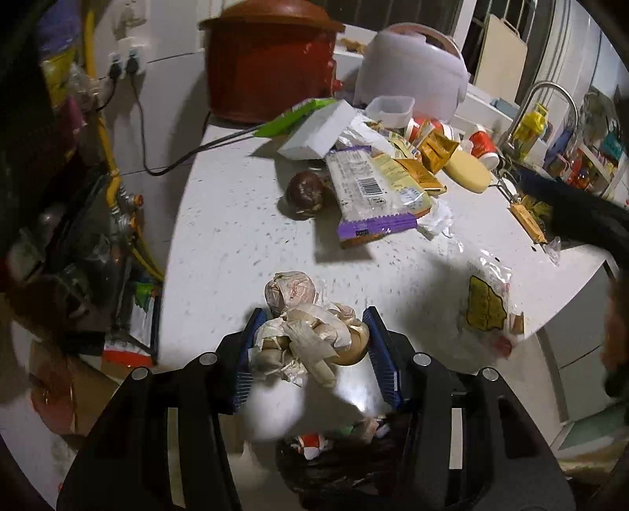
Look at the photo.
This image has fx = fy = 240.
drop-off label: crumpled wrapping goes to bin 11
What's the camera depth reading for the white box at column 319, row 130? 18.5 cm
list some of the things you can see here pot, wrappers, tap, sponge, dark bag, power cord
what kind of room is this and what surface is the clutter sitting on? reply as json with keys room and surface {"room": "kitchen", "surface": "white countertop"}
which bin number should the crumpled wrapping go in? it should go in bin 11.
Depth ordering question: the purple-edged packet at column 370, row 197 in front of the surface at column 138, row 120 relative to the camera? yes
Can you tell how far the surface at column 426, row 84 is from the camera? 29.4 cm
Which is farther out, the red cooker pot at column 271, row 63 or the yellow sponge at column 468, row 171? the yellow sponge
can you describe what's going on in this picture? a black two-jawed gripper is holding a crumpled bundle of pale wrapping over a messy kitchen counter. the counter is littered with wrappers and packets, with a big pot and other kitchen things towards the back. below the gripper there's a dark bag with rubbish in it.
